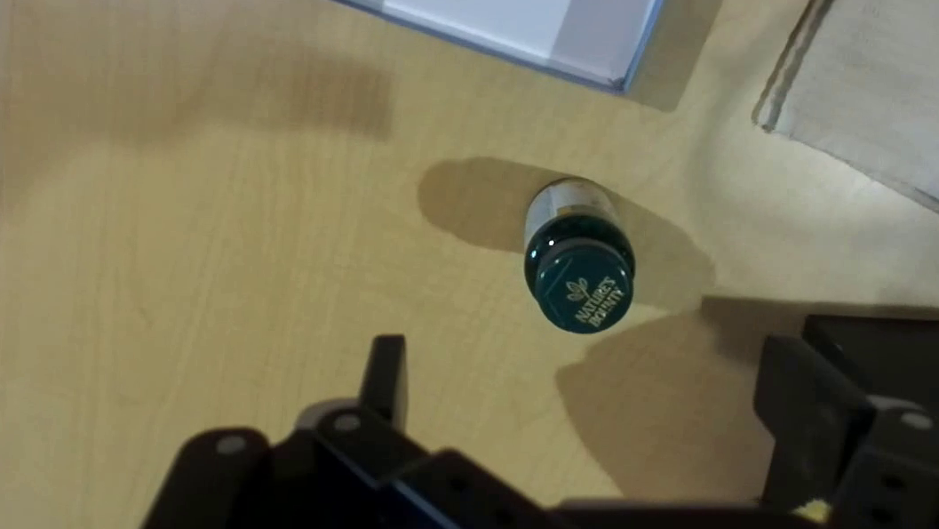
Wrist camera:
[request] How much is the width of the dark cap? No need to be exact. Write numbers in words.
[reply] Forty millimetres
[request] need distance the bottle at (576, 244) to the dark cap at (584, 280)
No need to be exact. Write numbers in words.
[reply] Fifteen millimetres
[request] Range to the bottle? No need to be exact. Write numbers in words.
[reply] Two hundred seventy-two millimetres
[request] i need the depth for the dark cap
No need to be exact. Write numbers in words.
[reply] Two hundred seventy millimetres
